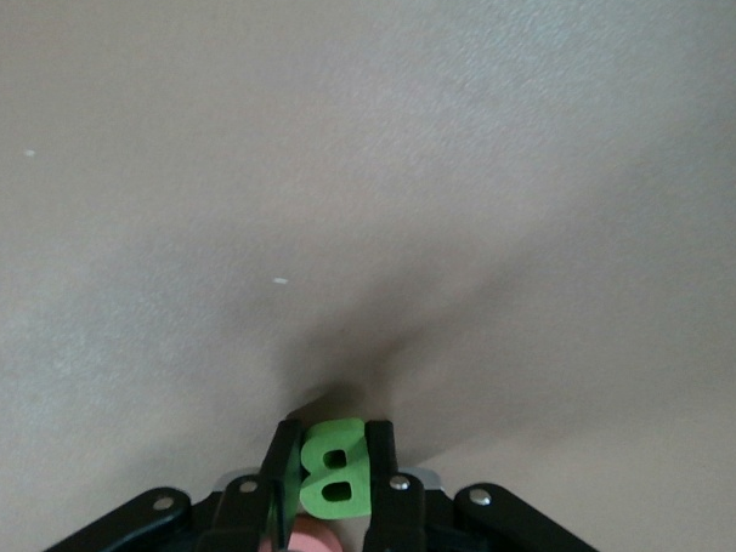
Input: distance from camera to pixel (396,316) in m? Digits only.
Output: 0.150
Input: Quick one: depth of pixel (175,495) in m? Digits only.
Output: 0.111
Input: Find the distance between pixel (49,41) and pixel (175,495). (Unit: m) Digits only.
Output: 0.136
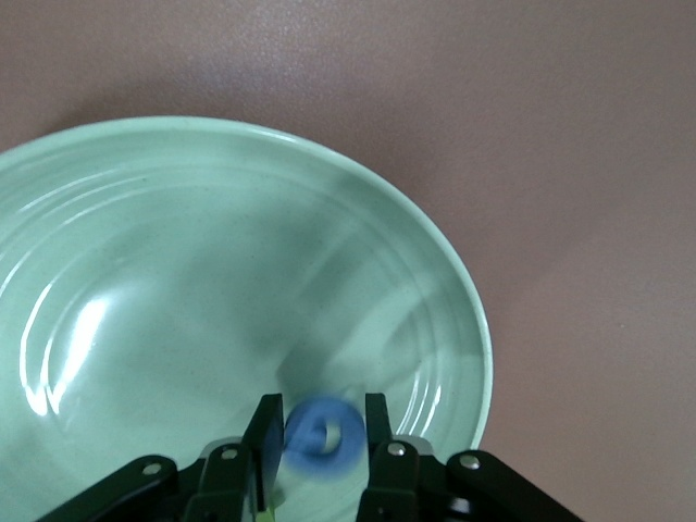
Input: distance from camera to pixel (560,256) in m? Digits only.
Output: 0.169
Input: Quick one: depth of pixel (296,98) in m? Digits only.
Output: 0.133
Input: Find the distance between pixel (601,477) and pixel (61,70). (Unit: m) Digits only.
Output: 0.293
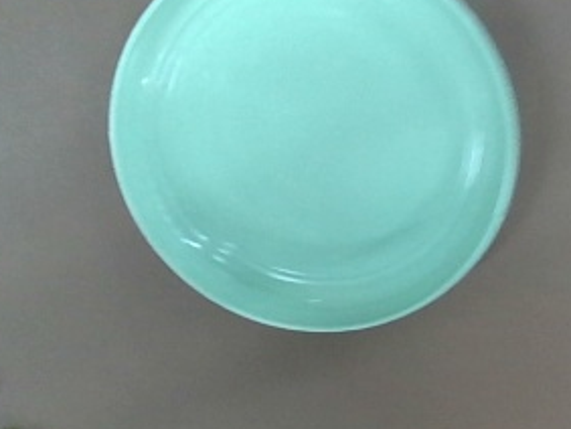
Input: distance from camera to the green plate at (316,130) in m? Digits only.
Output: 0.408
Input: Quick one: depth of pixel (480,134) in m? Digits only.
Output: 0.384
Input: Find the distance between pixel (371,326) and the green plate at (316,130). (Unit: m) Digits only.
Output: 0.117
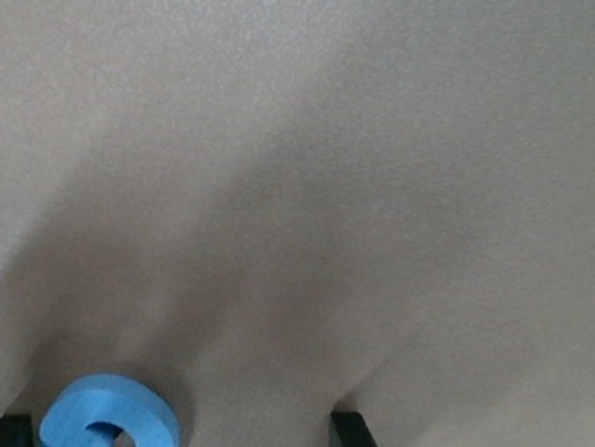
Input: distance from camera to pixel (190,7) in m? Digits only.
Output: 0.130
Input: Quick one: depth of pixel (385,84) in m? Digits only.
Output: 0.137
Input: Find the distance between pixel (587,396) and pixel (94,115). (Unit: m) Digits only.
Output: 0.127
